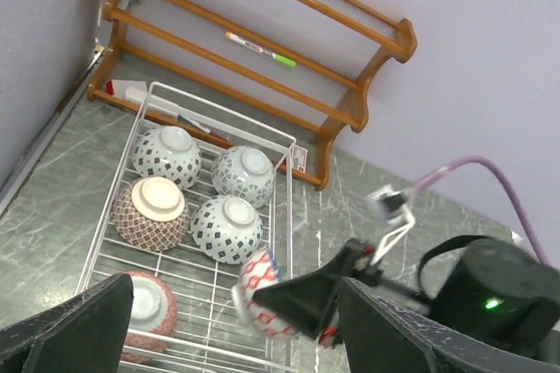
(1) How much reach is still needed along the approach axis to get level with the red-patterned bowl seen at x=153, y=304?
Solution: 148 mm
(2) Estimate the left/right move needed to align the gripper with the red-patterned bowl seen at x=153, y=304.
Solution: Left 102 mm
